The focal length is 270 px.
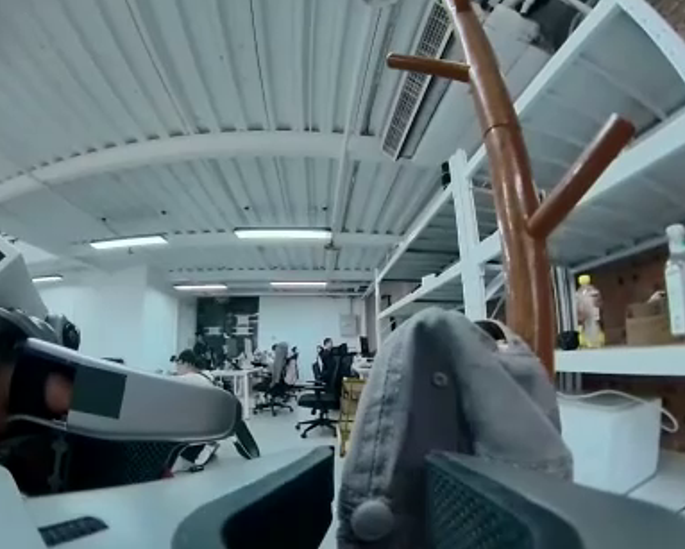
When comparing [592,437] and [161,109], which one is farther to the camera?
[161,109]

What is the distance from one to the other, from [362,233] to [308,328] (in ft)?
5.731

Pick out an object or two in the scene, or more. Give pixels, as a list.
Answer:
- cap (414,406)

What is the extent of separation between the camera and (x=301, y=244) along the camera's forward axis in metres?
4.232

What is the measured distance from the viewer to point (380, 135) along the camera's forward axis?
7.509 ft

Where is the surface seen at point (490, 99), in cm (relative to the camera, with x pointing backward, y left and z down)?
(-19.6, -11.9, -15.4)

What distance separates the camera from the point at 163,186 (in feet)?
9.429

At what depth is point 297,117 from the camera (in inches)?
83.50

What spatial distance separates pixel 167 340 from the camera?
4.320 metres

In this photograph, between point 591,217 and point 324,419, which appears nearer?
point 591,217

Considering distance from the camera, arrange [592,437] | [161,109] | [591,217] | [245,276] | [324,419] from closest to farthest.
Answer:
[592,437] → [591,217] → [161,109] → [324,419] → [245,276]

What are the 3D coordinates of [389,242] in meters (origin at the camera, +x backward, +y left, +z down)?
(-4.104, -0.699, -0.500)

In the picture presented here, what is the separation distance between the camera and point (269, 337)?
4312mm

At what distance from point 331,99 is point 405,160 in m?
0.751

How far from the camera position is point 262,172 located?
282.5 cm

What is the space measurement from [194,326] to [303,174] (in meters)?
3.400

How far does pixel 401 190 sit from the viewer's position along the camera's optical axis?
3072 millimetres

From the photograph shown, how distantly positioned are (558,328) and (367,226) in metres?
3.086
